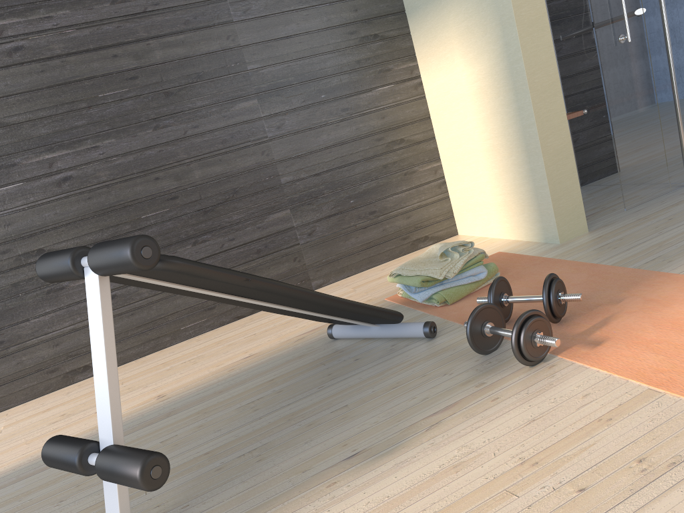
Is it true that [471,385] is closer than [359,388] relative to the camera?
Yes

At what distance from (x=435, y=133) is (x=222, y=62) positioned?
4.41ft

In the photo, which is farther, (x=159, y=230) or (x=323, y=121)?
(x=323, y=121)

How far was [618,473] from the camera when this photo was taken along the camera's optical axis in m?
1.27

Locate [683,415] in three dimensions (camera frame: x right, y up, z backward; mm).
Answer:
(804, -375, -1394)

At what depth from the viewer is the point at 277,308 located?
197 cm

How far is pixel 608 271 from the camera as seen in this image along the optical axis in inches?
95.6

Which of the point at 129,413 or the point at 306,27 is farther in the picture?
the point at 306,27

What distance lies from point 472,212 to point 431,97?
2.41 ft

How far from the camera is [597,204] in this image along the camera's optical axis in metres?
3.56

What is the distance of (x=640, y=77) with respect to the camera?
3.15 m

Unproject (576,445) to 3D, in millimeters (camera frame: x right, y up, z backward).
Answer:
(554, -445, -1397)

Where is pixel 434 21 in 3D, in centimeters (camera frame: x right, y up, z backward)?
(51, 131, -329)

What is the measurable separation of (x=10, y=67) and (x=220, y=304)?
59.3 inches

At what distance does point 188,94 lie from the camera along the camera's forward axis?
3.05 meters

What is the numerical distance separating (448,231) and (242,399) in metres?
2.01

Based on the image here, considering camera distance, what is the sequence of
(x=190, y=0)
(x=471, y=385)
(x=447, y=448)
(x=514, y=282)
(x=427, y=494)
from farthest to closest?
(x=190, y=0), (x=514, y=282), (x=471, y=385), (x=447, y=448), (x=427, y=494)

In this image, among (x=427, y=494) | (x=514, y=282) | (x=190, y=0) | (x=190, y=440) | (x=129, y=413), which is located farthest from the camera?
(x=190, y=0)

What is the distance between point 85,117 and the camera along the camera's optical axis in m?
2.86

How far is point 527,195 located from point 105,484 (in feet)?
7.94

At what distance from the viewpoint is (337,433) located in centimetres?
176

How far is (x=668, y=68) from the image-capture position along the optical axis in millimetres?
3227

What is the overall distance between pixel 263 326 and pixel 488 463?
1.76m
